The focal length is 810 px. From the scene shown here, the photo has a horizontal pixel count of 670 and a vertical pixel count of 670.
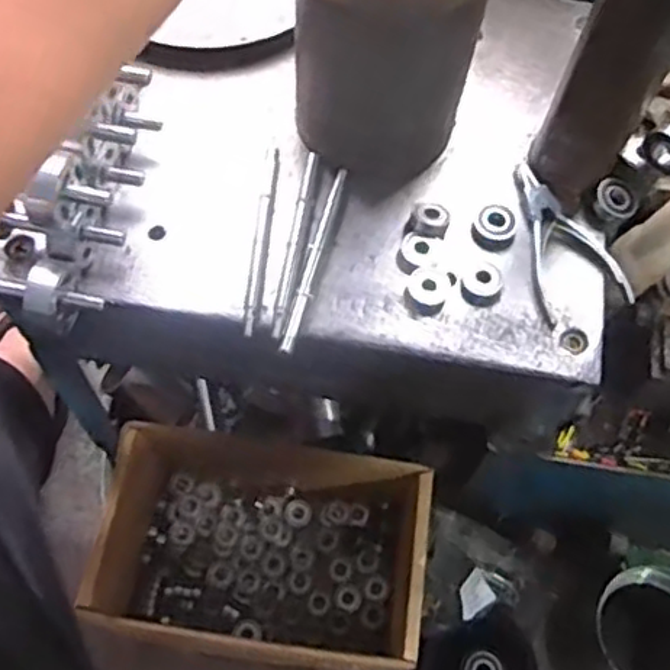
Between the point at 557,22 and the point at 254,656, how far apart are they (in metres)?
0.643

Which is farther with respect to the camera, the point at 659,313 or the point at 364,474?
the point at 364,474

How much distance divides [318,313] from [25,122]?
302 mm

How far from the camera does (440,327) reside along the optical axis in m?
0.602

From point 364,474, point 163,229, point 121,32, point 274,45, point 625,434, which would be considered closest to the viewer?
point 121,32

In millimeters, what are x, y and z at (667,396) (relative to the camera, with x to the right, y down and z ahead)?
(325, 60, 790)

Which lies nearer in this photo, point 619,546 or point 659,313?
point 659,313

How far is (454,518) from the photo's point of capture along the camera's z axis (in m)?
0.904

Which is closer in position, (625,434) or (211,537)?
(625,434)

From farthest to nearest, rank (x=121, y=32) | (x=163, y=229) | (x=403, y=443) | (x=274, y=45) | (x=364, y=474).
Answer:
(x=403, y=443) → (x=364, y=474) → (x=274, y=45) → (x=163, y=229) → (x=121, y=32)

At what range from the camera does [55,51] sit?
0.325m

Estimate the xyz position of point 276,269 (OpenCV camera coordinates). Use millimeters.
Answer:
(-44, -50, 607)

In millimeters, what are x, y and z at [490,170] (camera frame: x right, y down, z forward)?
(129, -136, 666)

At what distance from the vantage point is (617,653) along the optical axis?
38.39 inches

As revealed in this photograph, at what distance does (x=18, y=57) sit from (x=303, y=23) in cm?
29.5

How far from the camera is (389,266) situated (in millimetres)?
617

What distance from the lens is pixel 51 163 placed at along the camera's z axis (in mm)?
516

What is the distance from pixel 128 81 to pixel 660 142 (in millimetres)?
403

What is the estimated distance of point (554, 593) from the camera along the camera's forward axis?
0.959m

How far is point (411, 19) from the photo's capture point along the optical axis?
19.61 inches

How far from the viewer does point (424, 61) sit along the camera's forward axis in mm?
557

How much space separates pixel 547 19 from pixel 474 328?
316 millimetres

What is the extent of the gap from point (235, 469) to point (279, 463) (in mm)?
56
